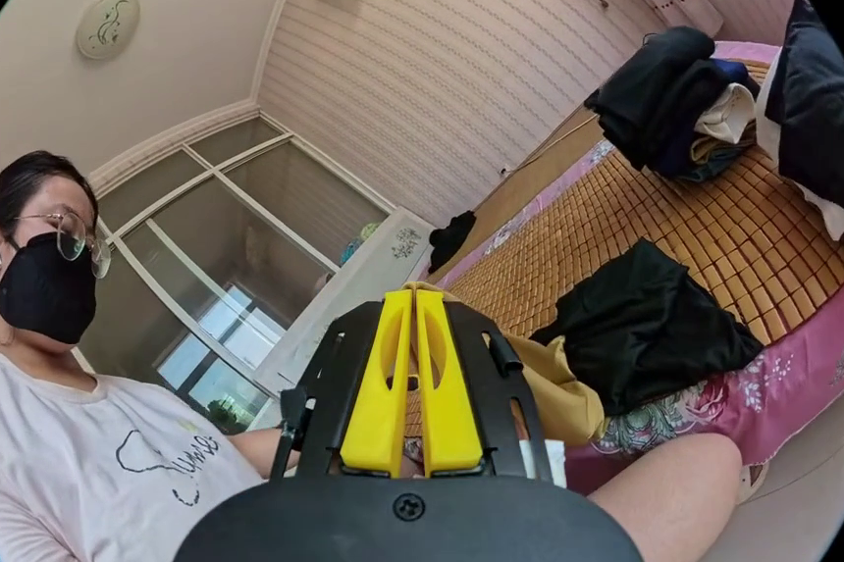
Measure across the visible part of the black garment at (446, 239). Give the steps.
Actual span ~ 40.6 cm
Edges: (432, 254), (473, 213)
Span in the image = sqrt((473 - 432)**2 + (254 - 213)**2) = 58 px
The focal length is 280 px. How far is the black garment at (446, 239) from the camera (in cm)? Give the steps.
Distance from the camera = focal length * actual span / span in the image = 280 * 40.6 / 58 = 196.0 cm
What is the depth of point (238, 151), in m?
1.863
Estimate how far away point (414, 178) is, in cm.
209.8
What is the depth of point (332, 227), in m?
2.109
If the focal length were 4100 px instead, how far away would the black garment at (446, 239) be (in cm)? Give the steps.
Distance from the camera = focal length * actual span / span in the image = 4100 * 40.6 / 58 = 2870.0 cm
